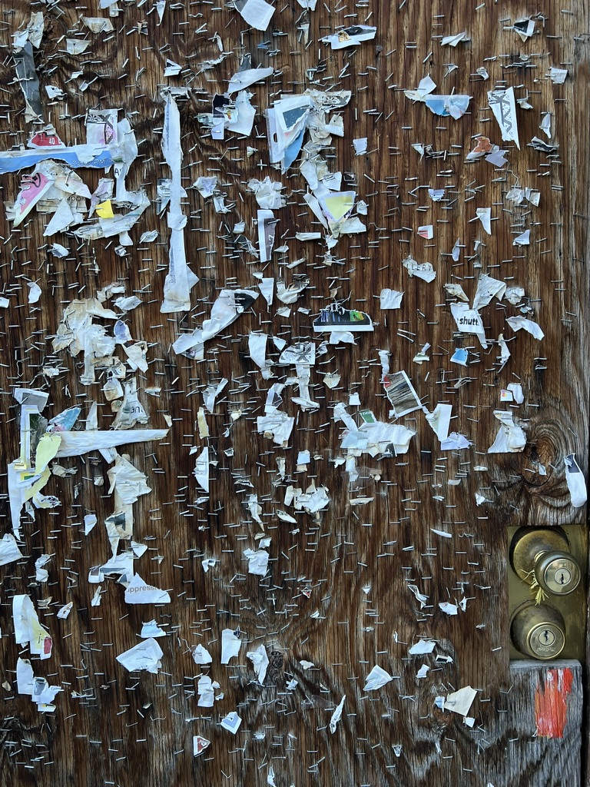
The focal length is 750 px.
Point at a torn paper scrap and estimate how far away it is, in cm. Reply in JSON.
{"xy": [104, 439], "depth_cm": 76.5}
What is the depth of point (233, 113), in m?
0.740
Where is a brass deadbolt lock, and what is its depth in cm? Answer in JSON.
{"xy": [545, 559], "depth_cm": 77.2}
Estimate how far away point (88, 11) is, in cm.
73.2
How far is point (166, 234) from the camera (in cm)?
75.3
